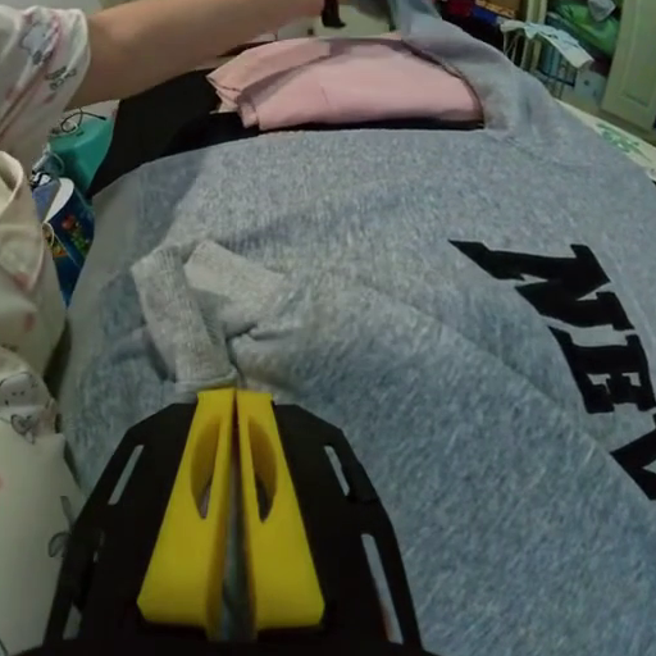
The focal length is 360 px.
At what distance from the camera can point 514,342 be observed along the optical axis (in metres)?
0.30

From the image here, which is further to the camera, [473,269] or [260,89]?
[260,89]

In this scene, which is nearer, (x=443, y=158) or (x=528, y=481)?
(x=528, y=481)

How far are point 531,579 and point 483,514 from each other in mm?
59

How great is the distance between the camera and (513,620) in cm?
17.7

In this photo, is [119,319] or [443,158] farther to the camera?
[443,158]

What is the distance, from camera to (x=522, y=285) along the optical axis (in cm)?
33.9

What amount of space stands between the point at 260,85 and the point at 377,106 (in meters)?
0.20

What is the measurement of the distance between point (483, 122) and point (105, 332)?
68.4 centimetres

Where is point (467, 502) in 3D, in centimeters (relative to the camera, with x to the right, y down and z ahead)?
(10.1, 11.2, 22.4)

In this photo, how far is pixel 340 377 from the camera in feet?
0.84

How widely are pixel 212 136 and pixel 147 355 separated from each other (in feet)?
1.42

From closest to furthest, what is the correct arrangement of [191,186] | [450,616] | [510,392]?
[450,616] → [510,392] → [191,186]

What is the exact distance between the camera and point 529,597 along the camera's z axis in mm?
186

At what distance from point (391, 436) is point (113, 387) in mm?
227

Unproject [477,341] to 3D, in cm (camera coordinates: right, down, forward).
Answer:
(12.4, 0.7, 29.7)

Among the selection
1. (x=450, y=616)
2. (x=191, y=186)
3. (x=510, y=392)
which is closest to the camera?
(x=450, y=616)

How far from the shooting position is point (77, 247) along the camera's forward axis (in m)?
0.97

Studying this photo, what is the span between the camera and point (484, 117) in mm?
562

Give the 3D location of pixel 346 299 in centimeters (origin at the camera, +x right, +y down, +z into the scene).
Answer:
(1.5, -2.2, 28.4)

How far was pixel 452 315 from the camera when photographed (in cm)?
30.6

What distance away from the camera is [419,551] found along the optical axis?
0.21m

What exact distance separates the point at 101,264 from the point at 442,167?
1.436 feet
